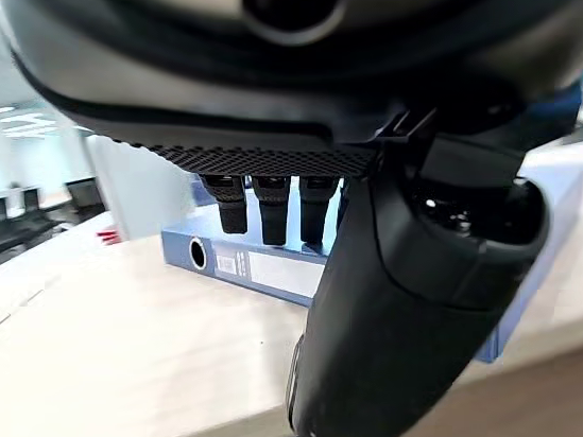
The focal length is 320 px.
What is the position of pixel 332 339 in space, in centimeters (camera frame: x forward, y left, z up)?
(6.3, -0.8, -2.4)

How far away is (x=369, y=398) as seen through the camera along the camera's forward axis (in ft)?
0.208

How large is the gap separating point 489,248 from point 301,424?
0.062m

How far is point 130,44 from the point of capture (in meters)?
0.045

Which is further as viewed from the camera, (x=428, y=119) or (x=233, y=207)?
(x=233, y=207)

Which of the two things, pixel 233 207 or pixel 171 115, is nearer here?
pixel 171 115

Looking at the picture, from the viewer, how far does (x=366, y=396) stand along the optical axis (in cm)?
6.3

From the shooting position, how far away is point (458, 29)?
1.69 inches

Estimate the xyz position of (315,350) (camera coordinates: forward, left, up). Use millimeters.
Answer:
(69, -5, -29)

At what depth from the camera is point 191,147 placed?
6.9 centimetres

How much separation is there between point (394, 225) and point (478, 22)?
0.028m

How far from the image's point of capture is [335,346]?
0.205 ft

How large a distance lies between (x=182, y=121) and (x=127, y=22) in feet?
0.053

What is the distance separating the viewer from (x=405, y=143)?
58 millimetres

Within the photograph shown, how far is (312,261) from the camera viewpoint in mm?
146

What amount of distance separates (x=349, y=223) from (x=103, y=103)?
47 millimetres

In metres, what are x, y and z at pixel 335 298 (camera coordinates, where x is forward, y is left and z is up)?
(0.062, -0.009, -0.016)

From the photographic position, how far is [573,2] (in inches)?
1.58

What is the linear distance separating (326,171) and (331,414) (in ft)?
0.187
